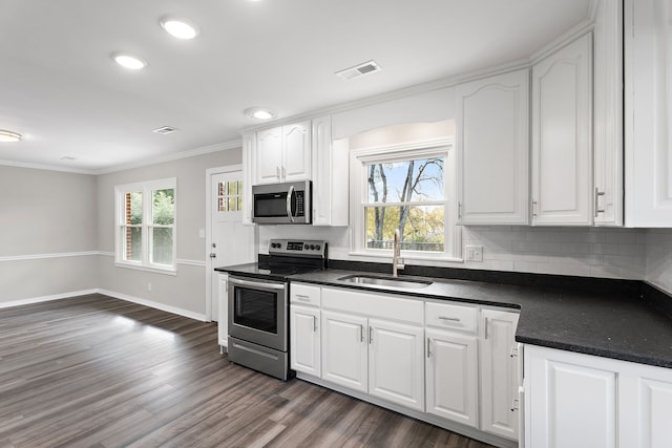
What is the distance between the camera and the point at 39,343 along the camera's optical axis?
3.78 metres

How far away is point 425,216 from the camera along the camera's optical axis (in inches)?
116

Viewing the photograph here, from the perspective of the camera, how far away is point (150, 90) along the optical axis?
2.63 m

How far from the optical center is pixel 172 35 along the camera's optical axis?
1846mm

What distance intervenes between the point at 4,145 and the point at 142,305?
2.88m

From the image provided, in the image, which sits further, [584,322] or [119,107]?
[119,107]

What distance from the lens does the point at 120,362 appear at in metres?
3.26

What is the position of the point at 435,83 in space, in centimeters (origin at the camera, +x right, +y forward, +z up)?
(74, 249, 106)

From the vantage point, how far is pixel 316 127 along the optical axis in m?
3.09

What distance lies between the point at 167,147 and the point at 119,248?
8.66ft

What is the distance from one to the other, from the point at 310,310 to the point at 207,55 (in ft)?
6.43

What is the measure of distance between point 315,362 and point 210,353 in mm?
1425

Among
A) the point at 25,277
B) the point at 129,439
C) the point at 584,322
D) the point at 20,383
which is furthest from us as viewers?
the point at 25,277

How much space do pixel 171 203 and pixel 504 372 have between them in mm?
4997

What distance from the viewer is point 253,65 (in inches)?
88.0

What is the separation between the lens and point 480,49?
2047 millimetres

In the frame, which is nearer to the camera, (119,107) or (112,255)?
(119,107)

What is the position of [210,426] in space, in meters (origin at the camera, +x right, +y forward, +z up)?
(-0.84, 2.22, -1.36)

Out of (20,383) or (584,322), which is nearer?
(584,322)

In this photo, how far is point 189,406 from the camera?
8.09 ft

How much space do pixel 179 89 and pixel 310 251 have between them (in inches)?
71.6

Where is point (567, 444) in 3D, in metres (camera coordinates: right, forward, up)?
(0.84, 1.21, -0.80)

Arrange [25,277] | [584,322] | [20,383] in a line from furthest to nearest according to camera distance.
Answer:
[25,277] > [20,383] > [584,322]
